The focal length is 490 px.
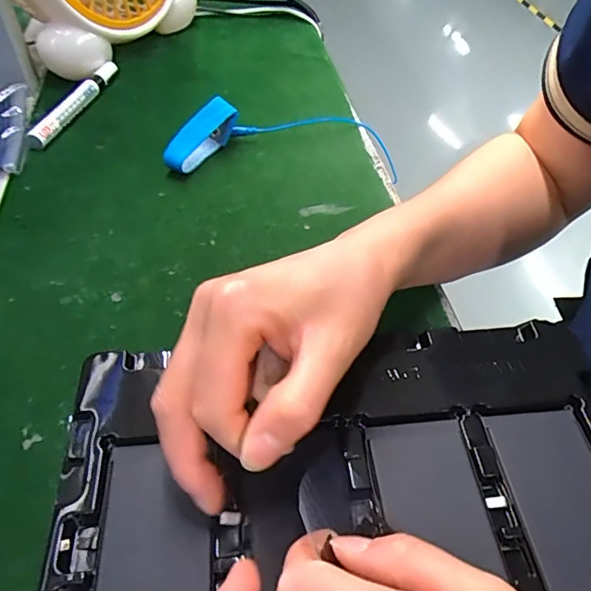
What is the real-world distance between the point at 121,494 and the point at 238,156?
28.1 cm

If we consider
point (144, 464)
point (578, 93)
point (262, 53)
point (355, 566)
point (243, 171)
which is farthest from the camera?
point (262, 53)

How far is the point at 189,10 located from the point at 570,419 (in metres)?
0.577

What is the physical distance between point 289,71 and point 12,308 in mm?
372

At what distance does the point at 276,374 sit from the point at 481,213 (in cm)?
17.4

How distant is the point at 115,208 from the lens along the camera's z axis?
1.196 ft

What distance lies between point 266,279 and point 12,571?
0.545ft

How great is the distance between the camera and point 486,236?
31.0cm

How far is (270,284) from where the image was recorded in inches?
7.84

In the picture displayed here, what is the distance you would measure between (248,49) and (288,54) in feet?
0.148

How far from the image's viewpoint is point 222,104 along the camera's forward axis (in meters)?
0.396

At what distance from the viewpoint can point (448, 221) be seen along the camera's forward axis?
0.278m

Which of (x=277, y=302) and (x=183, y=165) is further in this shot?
(x=183, y=165)

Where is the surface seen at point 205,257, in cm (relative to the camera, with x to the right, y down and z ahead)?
(-6.1, -2.6, 33.4)

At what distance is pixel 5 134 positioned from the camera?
0.404 metres

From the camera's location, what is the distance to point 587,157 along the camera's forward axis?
0.324 metres

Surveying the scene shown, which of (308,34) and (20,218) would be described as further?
(308,34)

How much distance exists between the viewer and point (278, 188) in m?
0.385

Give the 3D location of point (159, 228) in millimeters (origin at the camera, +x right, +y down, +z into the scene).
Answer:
(-98, -48, 354)

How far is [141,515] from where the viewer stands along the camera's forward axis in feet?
0.729

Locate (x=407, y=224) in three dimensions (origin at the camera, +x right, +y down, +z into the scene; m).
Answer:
(0.058, -0.037, 0.257)

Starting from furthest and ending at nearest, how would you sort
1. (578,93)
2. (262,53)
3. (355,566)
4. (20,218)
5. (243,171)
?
(262,53)
(243,171)
(20,218)
(578,93)
(355,566)
